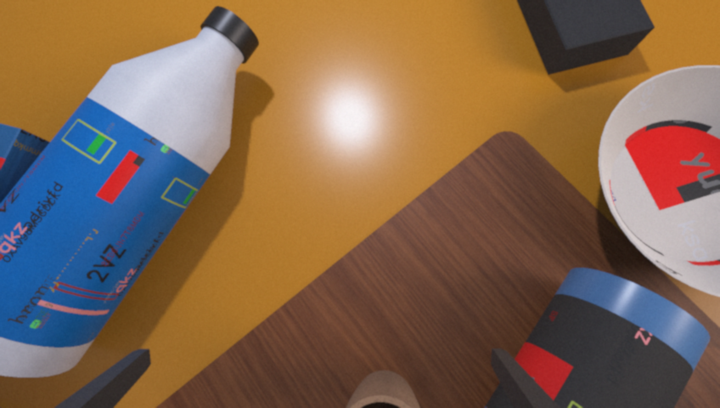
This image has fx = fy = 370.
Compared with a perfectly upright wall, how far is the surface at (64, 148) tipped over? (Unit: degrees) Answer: Roughly 81°.
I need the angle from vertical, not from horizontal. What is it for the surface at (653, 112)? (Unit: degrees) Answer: Roughly 36°.
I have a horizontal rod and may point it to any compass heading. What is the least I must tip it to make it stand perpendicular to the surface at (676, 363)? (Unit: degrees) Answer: Roughly 68°.
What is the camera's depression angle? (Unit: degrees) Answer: Roughly 75°.
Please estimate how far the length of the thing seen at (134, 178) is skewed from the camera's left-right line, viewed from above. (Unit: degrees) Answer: Roughly 59°.
